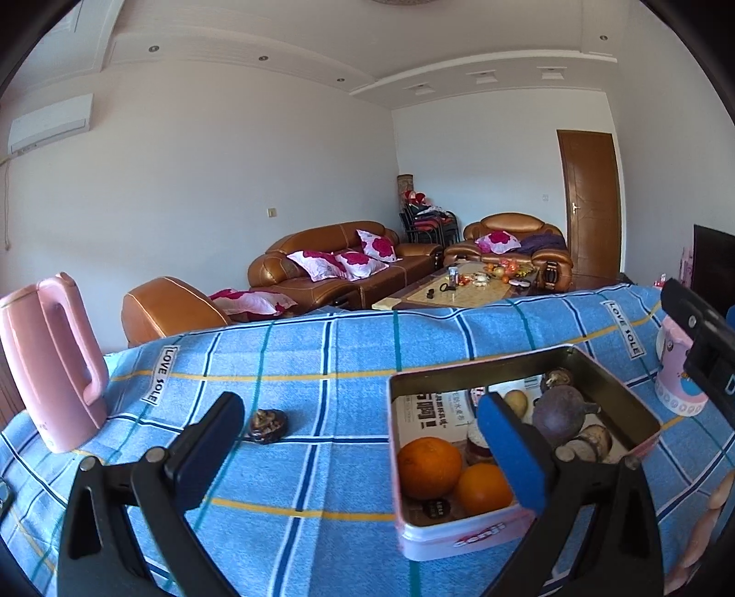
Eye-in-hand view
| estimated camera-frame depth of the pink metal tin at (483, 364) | 241 mm |
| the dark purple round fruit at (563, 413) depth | 157 mm |
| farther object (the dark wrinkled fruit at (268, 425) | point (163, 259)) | point (163, 259) |
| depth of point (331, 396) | 284 mm |
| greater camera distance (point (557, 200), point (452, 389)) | point (557, 200) |
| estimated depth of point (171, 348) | 339 mm |
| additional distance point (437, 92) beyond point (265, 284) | 826 mm |
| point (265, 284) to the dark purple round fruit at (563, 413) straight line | 2372 mm |
